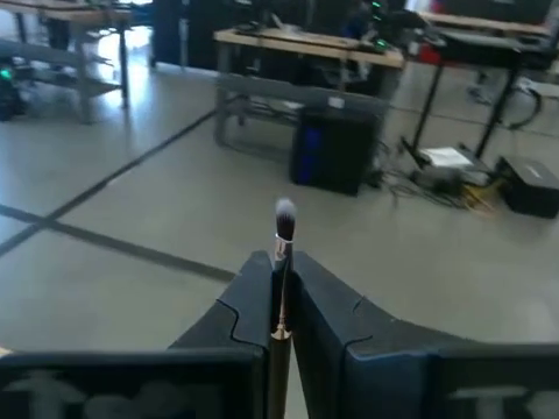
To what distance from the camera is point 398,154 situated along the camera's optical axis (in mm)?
3167

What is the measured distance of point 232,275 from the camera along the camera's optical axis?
1.702m

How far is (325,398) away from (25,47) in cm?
358.3

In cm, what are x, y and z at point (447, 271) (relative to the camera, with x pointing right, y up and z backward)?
(83.7, -31.1, -196.3)

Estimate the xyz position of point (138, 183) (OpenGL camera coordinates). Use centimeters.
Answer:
(-87.2, 16.2, -226.5)

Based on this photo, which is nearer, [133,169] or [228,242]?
[228,242]

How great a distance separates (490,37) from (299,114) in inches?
57.06

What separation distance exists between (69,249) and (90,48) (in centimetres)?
220.4

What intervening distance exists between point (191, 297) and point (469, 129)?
345.0cm

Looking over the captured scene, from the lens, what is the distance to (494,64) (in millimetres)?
2632

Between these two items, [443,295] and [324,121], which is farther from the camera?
[324,121]

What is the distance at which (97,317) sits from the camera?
1391mm

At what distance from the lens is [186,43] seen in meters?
4.491

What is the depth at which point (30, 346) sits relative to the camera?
1236mm

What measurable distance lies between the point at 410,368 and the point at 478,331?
6.110 ft

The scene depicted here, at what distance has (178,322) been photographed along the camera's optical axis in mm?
1435

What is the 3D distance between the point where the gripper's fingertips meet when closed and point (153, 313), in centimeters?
148.5

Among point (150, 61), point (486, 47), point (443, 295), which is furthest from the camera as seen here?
point (150, 61)

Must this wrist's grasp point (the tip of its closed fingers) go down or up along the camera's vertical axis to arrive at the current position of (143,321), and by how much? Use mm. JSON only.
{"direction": "down", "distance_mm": 411}

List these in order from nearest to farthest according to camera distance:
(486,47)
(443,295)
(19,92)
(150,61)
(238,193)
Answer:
(443,295), (238,193), (486,47), (19,92), (150,61)

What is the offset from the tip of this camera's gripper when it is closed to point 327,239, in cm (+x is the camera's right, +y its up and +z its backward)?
(25.2, -14.0, -195.1)

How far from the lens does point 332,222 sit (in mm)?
2204

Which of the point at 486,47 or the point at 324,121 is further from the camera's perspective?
the point at 486,47

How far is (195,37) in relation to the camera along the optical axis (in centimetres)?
444.9

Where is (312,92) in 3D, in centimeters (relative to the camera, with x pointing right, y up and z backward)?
(22.4, 80.9, -263.4)

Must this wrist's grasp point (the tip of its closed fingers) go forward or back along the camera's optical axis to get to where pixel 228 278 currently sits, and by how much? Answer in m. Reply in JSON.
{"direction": "forward", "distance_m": 1.575}

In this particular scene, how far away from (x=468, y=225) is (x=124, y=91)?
2998mm
